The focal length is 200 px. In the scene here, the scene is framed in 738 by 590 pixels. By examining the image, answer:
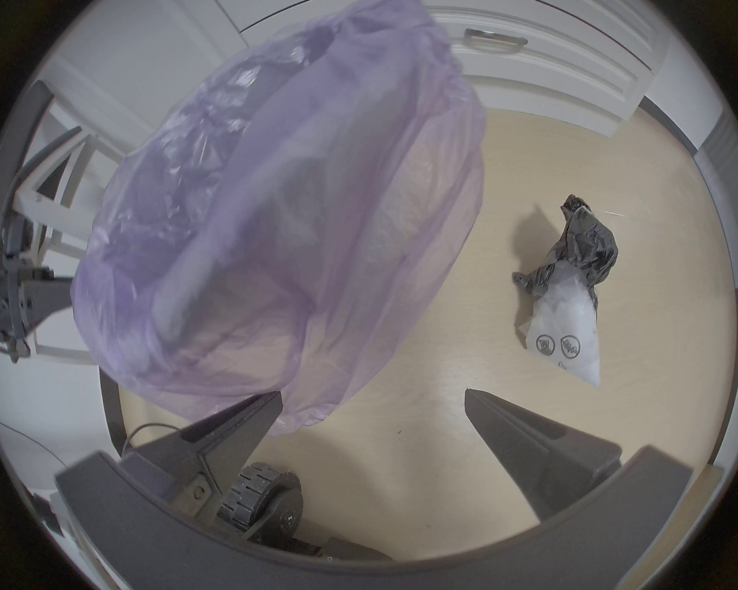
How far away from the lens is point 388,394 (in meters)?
0.244

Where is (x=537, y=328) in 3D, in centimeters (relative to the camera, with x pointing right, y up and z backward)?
(19.3, -3.8, -18.4)

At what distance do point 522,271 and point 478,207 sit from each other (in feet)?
0.365

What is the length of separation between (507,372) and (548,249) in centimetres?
18.7

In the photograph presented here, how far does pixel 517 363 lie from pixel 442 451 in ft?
0.499

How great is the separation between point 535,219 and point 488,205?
0.260 ft

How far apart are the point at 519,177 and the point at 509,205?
0.229ft

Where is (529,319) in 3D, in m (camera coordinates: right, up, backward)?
(0.197, -0.030, -0.204)

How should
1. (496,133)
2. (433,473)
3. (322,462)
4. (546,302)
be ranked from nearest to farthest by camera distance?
(546,302)
(433,473)
(322,462)
(496,133)

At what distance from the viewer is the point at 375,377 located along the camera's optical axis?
25.1 centimetres

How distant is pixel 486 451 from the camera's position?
0.200 m

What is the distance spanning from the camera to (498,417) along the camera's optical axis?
6.1 centimetres

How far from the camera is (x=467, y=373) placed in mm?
227

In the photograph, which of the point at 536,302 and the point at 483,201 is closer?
the point at 536,302

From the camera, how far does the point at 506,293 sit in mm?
233

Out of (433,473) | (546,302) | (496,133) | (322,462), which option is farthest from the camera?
(496,133)

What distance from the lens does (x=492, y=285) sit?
9.38 inches

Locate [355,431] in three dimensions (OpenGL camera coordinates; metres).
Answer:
(-0.019, -0.187, -0.242)

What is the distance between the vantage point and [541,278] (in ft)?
0.630

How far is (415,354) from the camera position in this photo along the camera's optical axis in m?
0.246

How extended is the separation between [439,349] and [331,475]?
25.1 cm

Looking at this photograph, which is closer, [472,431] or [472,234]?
[472,431]

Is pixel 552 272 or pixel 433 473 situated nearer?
pixel 552 272
